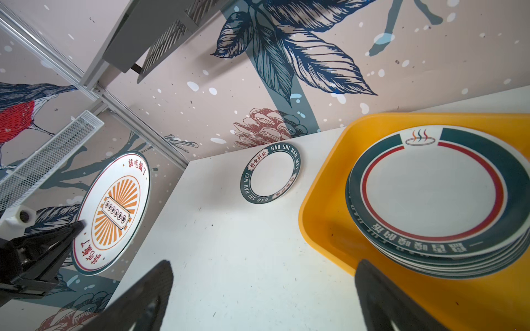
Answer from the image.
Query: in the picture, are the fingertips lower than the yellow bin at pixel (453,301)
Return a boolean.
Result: false
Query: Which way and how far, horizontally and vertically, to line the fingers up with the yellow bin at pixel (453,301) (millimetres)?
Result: right by 215 millimeters, down by 137 millimeters
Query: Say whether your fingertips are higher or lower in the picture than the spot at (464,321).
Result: higher
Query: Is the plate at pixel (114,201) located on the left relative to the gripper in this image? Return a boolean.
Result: true
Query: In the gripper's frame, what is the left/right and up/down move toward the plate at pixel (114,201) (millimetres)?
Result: left by 246 millimeters, down by 106 millimeters
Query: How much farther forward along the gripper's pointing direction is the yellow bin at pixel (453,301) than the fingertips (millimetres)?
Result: about 56 millimeters
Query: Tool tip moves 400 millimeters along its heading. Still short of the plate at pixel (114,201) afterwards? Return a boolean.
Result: false
